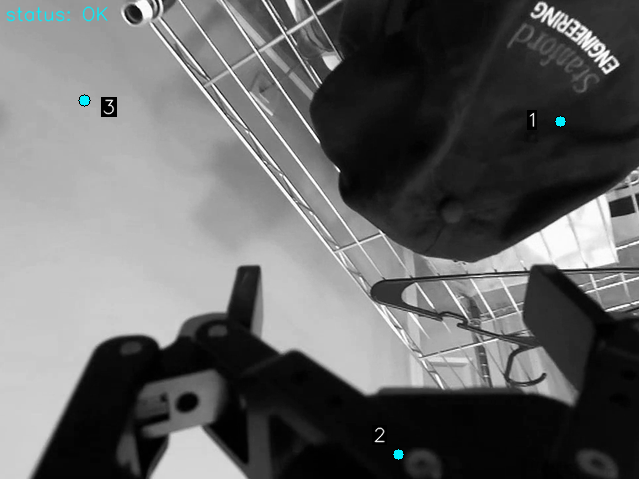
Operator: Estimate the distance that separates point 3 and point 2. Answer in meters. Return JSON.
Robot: {"value_m": 0.791}
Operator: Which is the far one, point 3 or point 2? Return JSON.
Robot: {"value": "point 3"}
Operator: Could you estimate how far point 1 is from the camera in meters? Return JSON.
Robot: {"value_m": 0.294}
